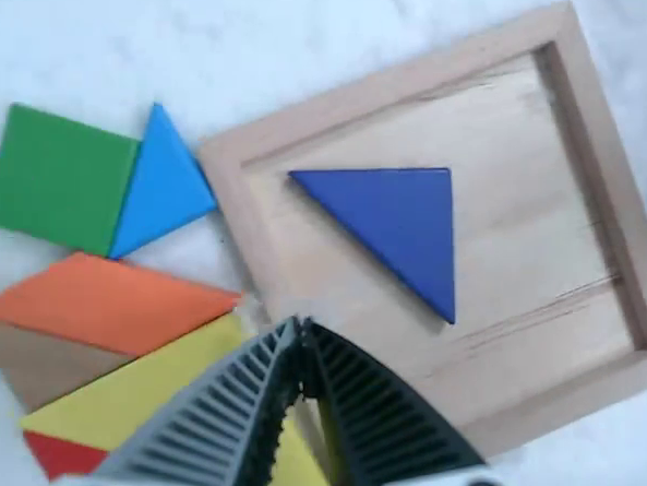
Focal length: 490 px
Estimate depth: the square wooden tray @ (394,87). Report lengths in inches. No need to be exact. 6 inches
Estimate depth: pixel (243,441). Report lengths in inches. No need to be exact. 3 inches
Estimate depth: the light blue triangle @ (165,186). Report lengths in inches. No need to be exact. 6 inches
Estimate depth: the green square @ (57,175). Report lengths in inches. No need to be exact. 5 inches
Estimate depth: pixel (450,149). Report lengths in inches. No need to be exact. 6 inches
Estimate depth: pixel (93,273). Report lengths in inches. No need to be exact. 6 inches
